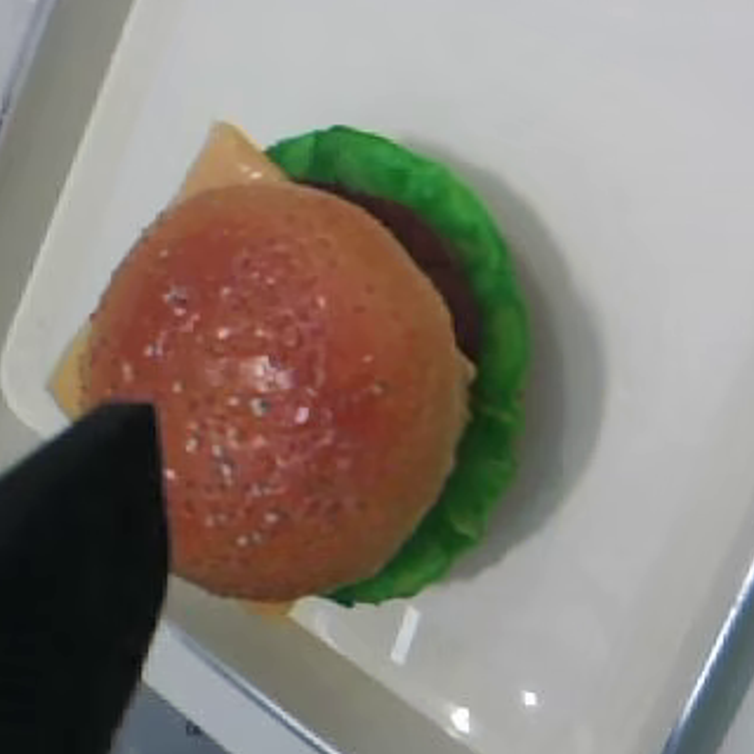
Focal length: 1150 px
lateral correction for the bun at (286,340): left
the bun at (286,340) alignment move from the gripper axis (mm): left by 42 / down by 39
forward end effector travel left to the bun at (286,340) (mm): 108
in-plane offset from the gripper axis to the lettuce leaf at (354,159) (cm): left by 3.4 / down by 2.1
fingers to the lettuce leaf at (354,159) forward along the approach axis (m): 0.176
